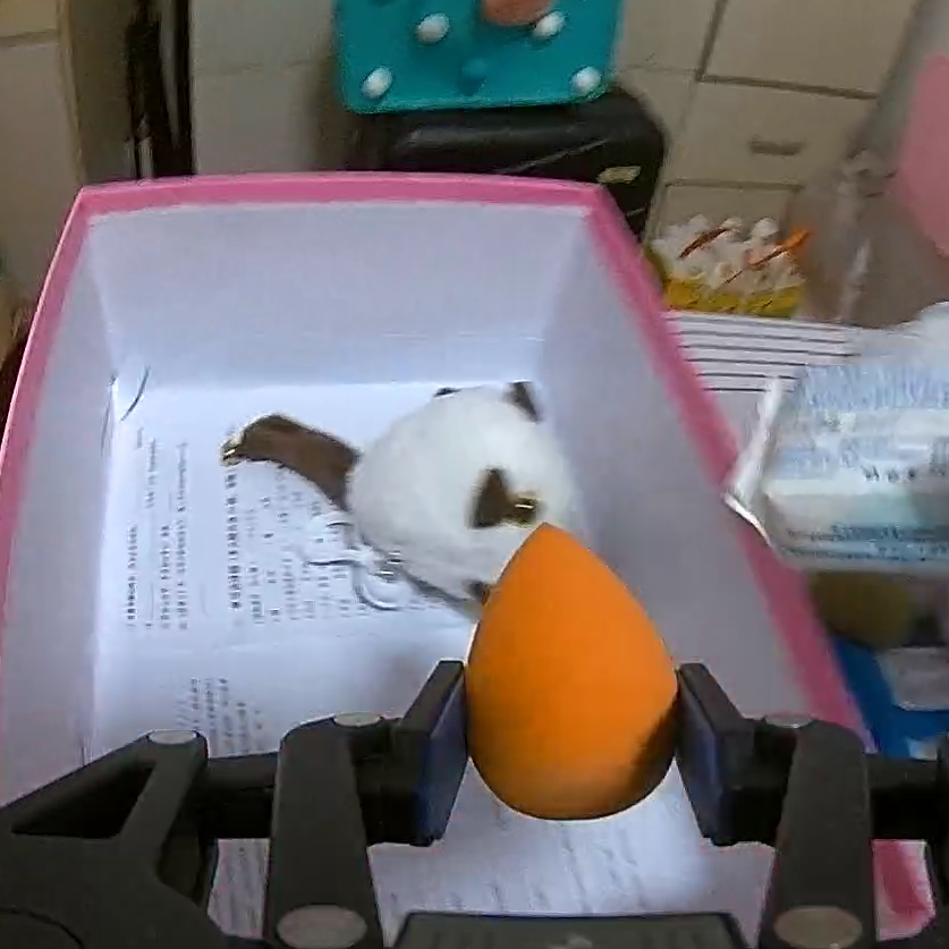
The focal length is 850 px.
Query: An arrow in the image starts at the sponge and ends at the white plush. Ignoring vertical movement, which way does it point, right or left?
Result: Left.
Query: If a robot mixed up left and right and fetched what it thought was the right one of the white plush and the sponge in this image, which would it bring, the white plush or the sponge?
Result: The white plush.
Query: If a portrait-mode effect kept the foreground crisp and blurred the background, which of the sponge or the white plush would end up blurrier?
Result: The white plush.
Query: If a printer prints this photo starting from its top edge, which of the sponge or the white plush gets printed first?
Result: The white plush.
